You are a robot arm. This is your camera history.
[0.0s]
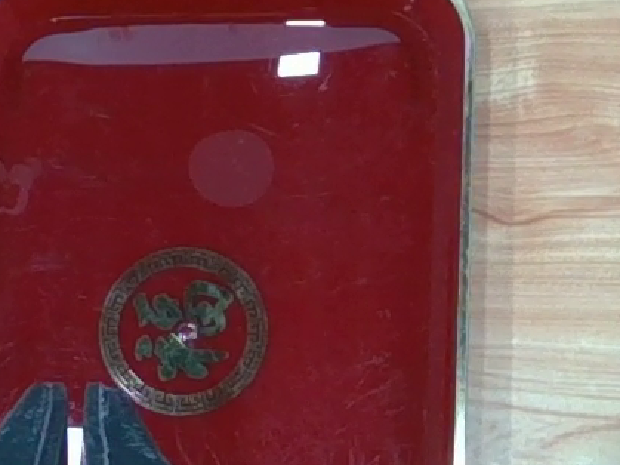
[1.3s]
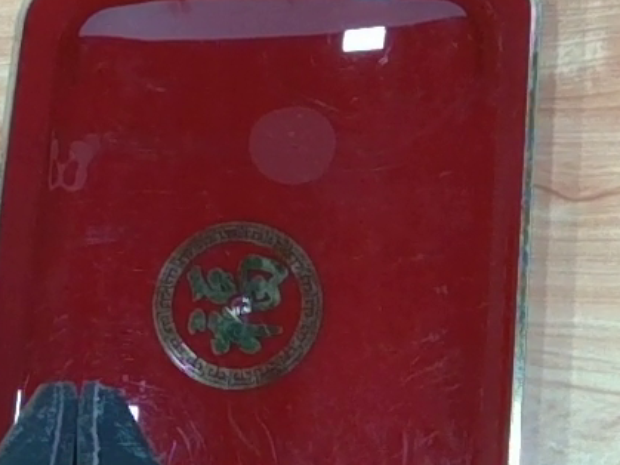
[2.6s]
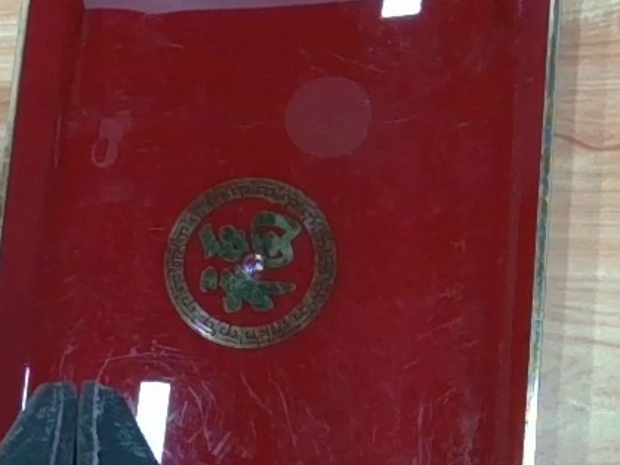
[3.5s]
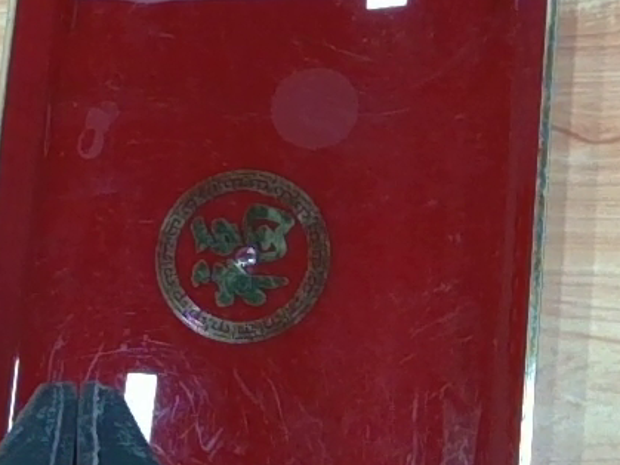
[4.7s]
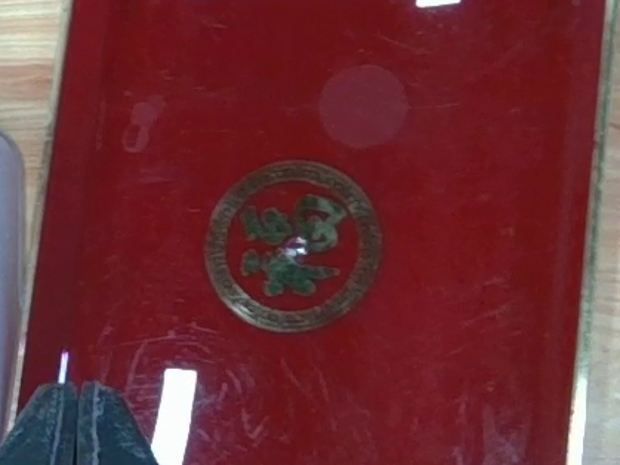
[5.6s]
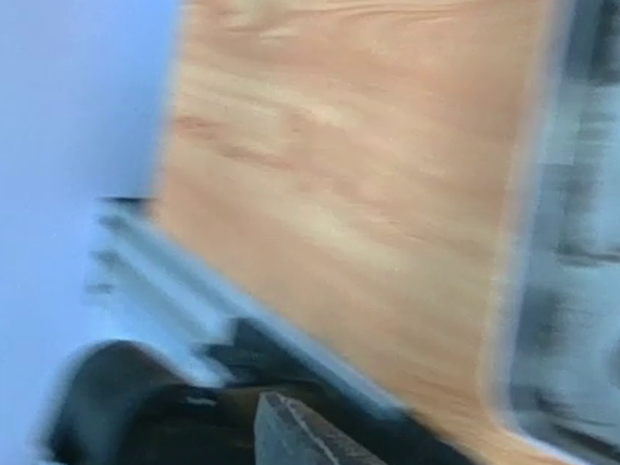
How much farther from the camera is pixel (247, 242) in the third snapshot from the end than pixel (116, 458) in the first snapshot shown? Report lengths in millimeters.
201
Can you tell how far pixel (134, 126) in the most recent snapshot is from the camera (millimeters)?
716
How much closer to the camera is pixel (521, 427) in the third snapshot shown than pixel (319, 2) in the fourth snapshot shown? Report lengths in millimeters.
42
